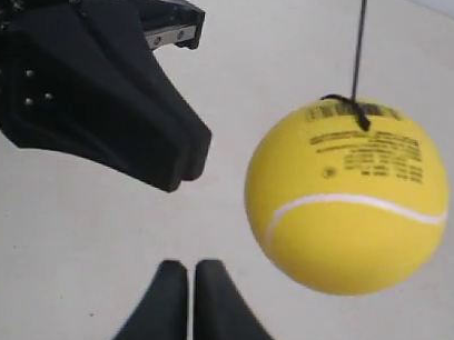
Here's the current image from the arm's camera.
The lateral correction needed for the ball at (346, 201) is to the right.
